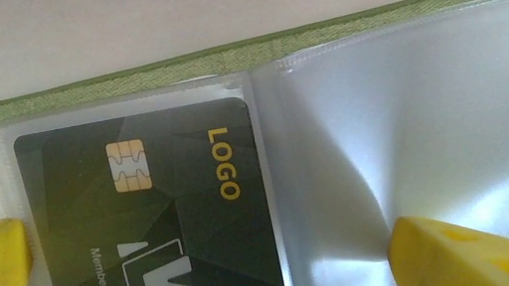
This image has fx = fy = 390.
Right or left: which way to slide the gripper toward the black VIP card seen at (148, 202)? left
